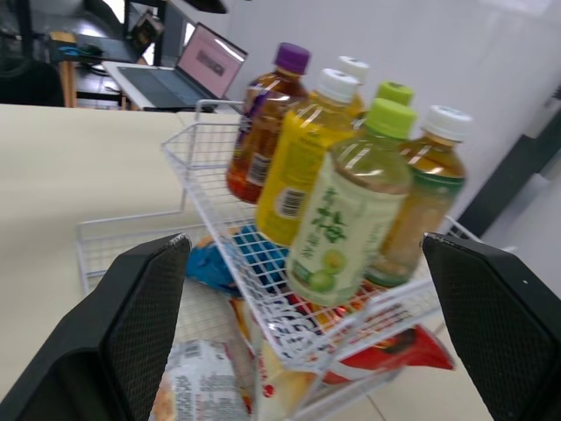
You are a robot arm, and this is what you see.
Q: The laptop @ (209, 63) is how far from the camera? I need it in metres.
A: 1.236 m.
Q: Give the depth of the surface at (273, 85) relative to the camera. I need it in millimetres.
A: 294 mm.
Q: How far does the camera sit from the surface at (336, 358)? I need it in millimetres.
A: 207 mm.
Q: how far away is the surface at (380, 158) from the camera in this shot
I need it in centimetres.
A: 21.0 cm.
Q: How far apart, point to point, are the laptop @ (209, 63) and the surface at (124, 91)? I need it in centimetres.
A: 31.8 cm.
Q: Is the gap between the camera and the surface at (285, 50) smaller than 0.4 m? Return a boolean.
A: True
